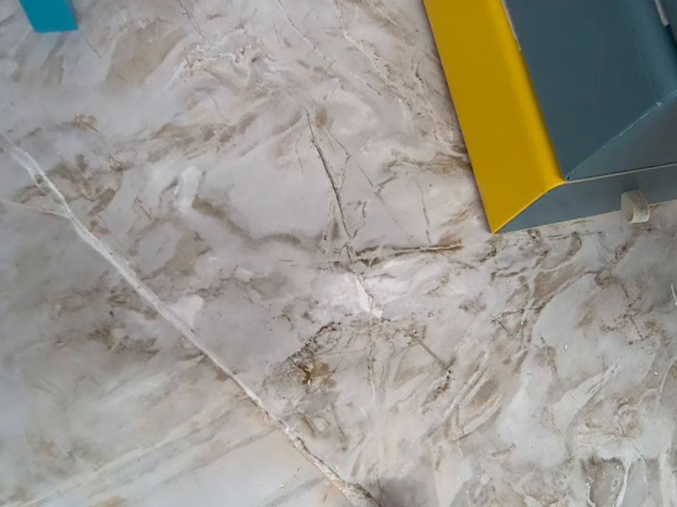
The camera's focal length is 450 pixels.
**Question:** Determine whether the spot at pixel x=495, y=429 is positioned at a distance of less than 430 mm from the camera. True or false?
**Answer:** true

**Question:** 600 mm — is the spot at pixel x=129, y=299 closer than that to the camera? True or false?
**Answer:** true

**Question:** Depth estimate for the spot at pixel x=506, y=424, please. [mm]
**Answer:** 284 mm

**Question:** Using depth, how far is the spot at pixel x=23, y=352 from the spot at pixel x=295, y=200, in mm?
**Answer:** 176 mm

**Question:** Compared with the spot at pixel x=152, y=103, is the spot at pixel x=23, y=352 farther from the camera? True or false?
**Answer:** false

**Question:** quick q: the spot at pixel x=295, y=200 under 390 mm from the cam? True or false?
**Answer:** true

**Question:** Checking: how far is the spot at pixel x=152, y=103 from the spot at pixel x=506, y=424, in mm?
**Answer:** 302 mm

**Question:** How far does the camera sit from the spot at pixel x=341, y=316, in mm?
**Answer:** 286 mm

